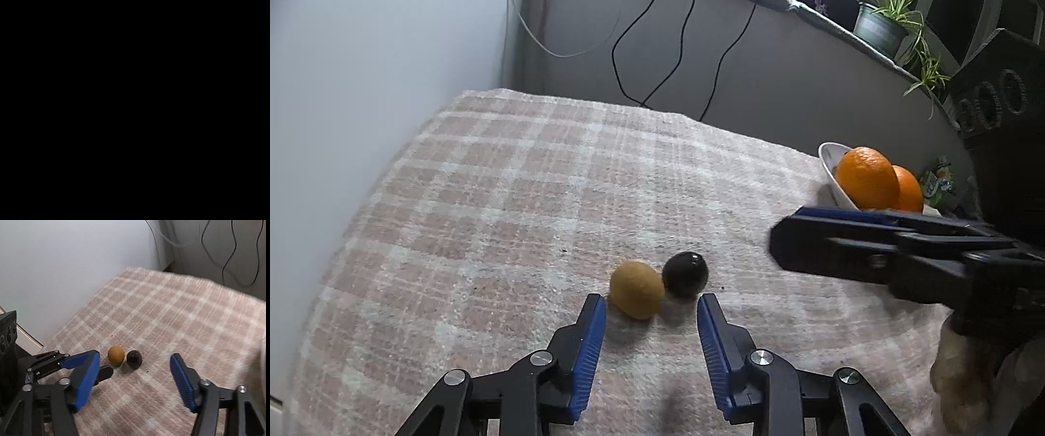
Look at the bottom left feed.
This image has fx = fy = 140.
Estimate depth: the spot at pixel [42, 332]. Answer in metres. The depth is 0.310 metres.
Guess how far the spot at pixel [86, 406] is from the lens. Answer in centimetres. I'd estimate 16.8 centimetres.
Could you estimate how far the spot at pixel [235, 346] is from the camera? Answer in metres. About 0.144 metres from the camera.
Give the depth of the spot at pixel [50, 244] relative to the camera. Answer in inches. 9.2 inches.
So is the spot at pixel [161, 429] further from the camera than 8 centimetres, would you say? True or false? true
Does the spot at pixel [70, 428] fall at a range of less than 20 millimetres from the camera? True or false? false
